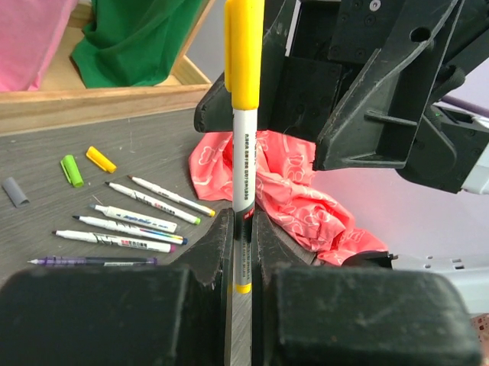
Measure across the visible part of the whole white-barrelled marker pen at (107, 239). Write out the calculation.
Actual size ≈ 13.1 cm
Edges: (53, 231), (174, 249)
Size in pixels = √((174 - 53)² + (249 - 231)²) = 122 px
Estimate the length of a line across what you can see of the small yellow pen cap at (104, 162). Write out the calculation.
Actual size ≈ 4.2 cm
Edges: (88, 150), (114, 171)
Size in pixels = √((114 - 88)² + (171 - 150)²) = 33 px
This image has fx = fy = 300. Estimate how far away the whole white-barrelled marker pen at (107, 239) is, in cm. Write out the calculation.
Distance from the camera = focal length × actual size / size in pixels = 300 × 13.1 / 122 = 32.2 cm
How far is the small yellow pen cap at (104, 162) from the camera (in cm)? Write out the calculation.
Distance from the camera = focal length × actual size / size in pixels = 300 × 4.2 / 33 = 38.2 cm
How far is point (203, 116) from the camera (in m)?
0.139
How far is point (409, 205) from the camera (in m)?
0.600
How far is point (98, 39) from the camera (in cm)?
51.5
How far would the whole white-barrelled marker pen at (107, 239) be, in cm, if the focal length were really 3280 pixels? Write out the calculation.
Distance from the camera = focal length × actual size / size in pixels = 3280 × 13.1 / 122 = 352.2 cm
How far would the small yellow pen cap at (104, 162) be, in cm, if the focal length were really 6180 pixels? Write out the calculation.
Distance from the camera = focal length × actual size / size in pixels = 6180 × 4.2 / 33 = 786.5 cm
